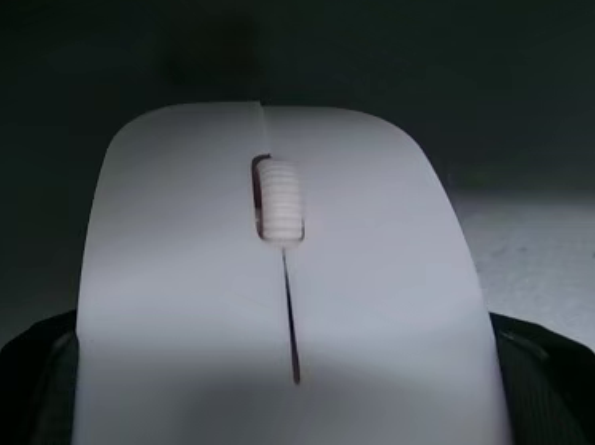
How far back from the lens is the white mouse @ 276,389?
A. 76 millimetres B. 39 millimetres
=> A. 76 millimetres
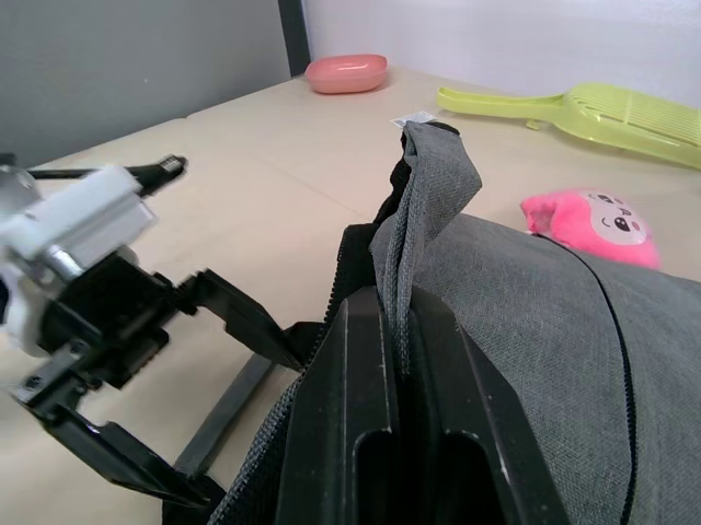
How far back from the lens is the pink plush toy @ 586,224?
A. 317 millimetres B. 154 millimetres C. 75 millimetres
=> A. 317 millimetres
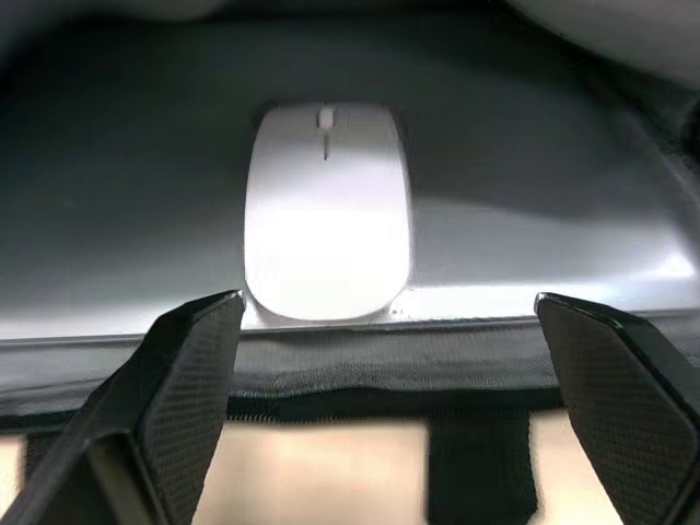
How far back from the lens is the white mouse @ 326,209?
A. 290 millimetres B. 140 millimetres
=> B. 140 millimetres
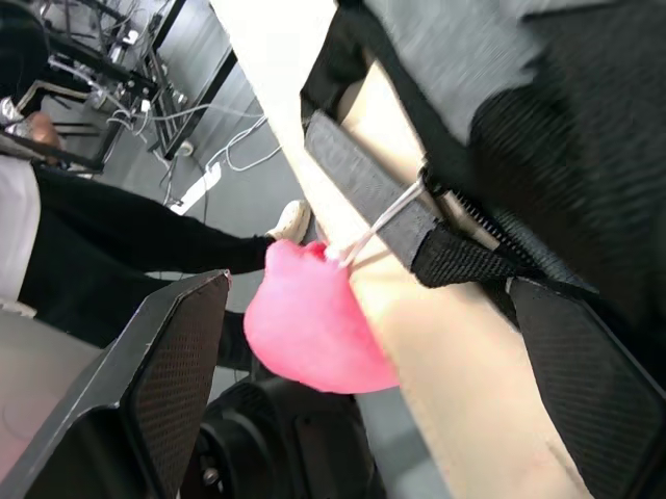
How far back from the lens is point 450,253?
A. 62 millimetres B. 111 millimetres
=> B. 111 millimetres
